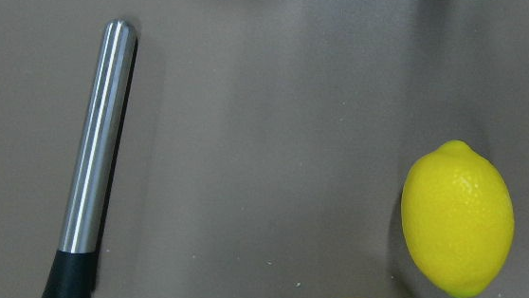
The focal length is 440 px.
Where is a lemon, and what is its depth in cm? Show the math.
Location: (458, 213)
Edge pixels: (414, 261), (500, 175)
Apparent size = sqrt((500 - 414)**2 + (261 - 175)**2) = 122 px
Physical size ~ 7.2 cm
Distance from the camera = focal length * physical size / apparent size = 440 * 7.2 / 122 = 26.0 cm
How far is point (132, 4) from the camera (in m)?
0.358
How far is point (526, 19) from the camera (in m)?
0.322
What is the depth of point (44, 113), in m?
0.349
